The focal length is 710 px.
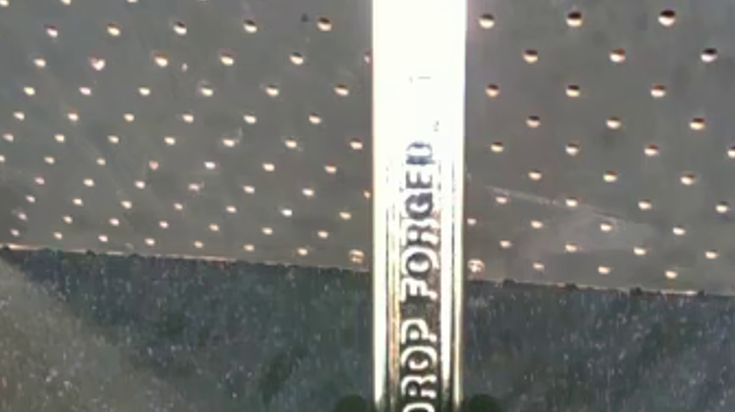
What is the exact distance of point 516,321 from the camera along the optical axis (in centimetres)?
29.2

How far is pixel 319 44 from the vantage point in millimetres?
235

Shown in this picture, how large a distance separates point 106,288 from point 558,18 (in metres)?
0.252

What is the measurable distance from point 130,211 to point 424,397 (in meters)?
0.274

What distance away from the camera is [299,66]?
24.4cm

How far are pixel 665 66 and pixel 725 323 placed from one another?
0.119 meters

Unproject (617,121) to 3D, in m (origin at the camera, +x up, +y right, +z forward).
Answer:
(0.028, 0.083, 0.230)

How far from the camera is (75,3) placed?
0.812ft

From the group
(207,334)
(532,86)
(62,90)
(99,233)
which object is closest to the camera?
(532,86)

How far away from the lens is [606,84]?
0.719ft

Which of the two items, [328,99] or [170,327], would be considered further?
[170,327]

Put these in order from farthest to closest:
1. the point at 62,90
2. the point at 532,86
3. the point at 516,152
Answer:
the point at 62,90 → the point at 516,152 → the point at 532,86

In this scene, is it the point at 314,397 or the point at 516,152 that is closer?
the point at 516,152

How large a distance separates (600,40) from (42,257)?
29.8 cm

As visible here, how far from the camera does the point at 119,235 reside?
1.147 ft

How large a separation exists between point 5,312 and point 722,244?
1.068ft

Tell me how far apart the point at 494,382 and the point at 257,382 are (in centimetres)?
9.8

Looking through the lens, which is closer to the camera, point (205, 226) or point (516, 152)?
point (516, 152)

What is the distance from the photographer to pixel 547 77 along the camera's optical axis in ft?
0.730

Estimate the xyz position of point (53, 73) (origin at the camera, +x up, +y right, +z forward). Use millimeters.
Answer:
(51, -120, 276)

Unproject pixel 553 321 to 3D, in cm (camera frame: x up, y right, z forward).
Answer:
(-4.7, 7.6, 28.8)

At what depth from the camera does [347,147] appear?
0.267 m

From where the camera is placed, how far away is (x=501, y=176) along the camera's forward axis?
259 millimetres
